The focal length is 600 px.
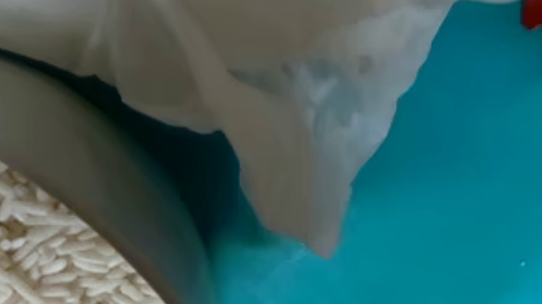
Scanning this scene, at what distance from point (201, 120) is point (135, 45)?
0.012 metres

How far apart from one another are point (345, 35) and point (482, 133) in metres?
0.045

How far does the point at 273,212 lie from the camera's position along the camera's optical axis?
0.251 ft

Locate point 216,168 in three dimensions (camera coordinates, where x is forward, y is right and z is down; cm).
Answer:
(10.5, -1.0, 0.3)

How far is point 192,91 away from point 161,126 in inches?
1.12

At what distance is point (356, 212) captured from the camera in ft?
0.370

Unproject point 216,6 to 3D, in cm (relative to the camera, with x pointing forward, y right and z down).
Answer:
(7.0, -0.6, -1.7)

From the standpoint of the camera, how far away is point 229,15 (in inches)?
2.75

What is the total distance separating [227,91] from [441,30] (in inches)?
1.75

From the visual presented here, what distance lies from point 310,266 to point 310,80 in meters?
0.052

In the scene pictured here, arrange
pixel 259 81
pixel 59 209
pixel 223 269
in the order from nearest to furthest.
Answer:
1. pixel 259 81
2. pixel 59 209
3. pixel 223 269

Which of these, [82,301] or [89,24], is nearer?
[89,24]

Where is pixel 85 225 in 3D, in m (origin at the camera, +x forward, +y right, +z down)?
(0.098, -0.031, 0.012)

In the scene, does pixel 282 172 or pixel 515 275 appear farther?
pixel 515 275

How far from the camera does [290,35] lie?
7.1 centimetres

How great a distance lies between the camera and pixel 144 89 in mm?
76

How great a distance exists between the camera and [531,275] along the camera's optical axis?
0.120 meters

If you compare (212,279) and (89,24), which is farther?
(212,279)

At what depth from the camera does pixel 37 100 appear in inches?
3.33

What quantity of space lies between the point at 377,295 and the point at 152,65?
7.1 centimetres

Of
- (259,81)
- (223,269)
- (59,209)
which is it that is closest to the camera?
(259,81)

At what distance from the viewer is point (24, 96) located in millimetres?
83

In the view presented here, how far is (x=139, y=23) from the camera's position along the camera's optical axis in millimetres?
72
